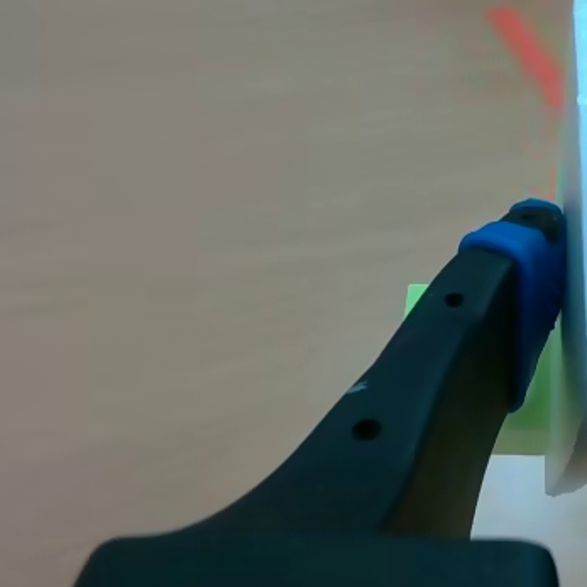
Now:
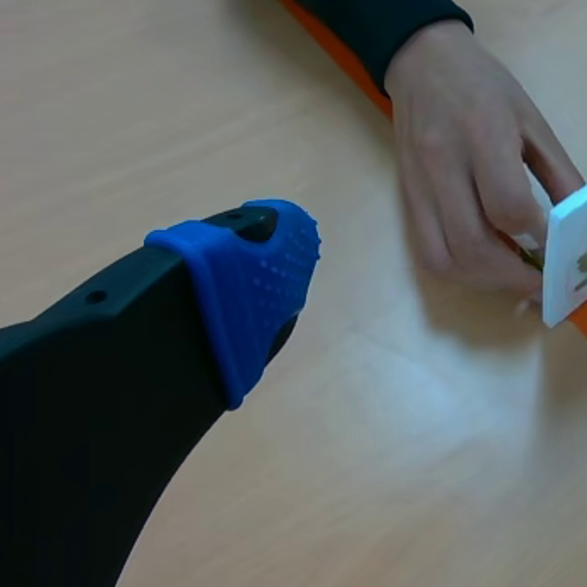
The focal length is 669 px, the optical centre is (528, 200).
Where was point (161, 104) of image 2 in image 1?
[386, 176]
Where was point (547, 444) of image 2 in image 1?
out of view
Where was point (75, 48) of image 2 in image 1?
[304, 85]
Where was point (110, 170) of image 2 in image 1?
[314, 244]
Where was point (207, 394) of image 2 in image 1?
on the gripper
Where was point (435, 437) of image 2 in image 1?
out of view
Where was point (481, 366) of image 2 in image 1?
out of view
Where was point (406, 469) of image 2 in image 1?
out of view
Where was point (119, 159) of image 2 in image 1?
[326, 234]
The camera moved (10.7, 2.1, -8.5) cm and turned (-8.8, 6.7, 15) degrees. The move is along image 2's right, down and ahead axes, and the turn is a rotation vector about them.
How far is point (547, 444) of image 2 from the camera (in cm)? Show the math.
In image 1: out of view, so can't triangulate
Depth by eye: about 28.9 cm
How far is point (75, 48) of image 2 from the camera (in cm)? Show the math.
In image 1: (304, 85)
Lens distortion: too large to triangulate
Depth by eye: about 41.9 cm
